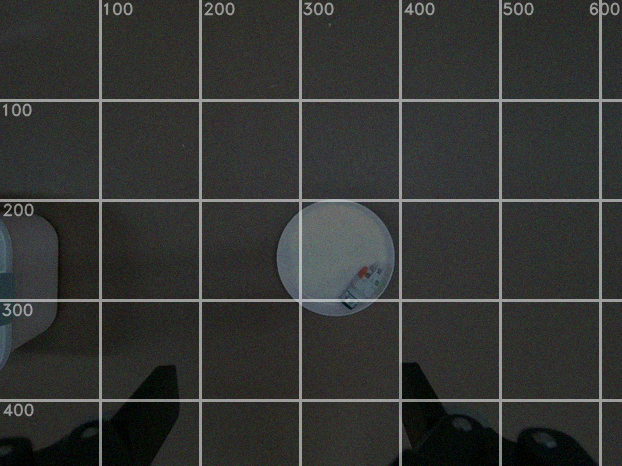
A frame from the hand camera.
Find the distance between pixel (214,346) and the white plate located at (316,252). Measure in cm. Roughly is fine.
It's about 23 centimeters.
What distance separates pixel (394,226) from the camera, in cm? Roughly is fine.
Looks like 60 centimeters.
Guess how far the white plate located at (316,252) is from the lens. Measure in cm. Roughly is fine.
Its depth is about 60 centimeters.
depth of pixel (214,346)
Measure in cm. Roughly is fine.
About 62 centimeters.
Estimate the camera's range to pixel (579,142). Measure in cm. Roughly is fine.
Looks like 59 centimeters.
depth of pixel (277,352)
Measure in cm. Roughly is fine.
Depth: 62 centimeters.
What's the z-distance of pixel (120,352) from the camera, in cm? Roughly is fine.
I'd estimate 62 centimeters.
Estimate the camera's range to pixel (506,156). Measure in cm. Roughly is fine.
59 centimeters or so.
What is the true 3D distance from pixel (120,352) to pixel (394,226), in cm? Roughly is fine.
Somewhere around 49 centimeters.
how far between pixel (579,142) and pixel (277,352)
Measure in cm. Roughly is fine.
59 centimeters or so.
